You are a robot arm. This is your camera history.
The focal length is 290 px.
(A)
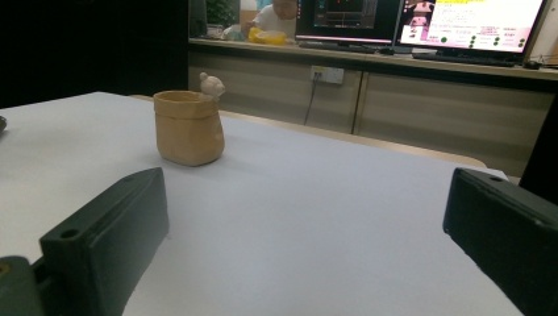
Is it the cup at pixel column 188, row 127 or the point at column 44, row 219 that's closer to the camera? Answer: The point at column 44, row 219
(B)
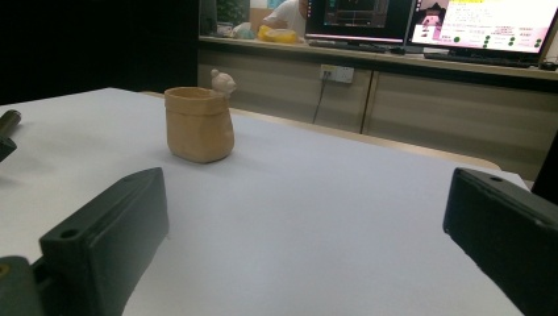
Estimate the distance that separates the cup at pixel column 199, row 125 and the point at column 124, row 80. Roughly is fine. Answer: 114 centimetres
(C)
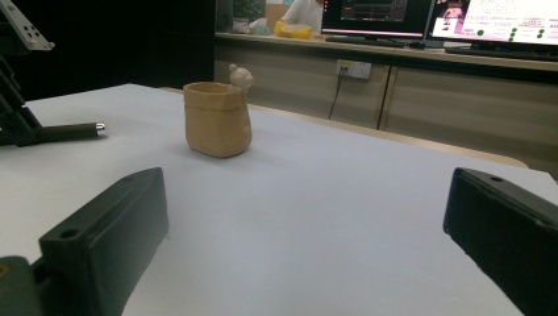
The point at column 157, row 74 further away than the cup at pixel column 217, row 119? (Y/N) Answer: Y
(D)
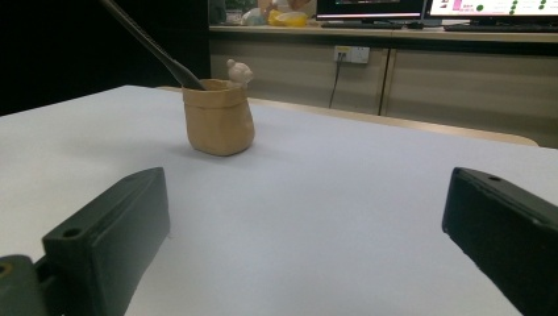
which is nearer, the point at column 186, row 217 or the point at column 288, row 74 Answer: The point at column 186, row 217
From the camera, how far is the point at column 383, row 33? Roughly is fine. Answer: 131 centimetres
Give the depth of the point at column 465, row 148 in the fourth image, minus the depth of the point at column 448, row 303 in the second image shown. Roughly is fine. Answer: 17 centimetres
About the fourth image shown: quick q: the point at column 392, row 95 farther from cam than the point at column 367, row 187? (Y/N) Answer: Y
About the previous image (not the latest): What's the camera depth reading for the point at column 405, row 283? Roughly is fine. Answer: 19 centimetres
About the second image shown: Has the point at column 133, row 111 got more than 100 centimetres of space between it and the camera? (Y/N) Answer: N
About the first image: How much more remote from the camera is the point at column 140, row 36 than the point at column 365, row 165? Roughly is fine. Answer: 91 centimetres
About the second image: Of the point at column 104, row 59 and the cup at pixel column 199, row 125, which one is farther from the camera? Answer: The point at column 104, row 59
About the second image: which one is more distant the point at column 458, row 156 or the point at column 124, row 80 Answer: The point at column 124, row 80
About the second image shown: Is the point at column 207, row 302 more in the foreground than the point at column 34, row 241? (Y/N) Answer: Y
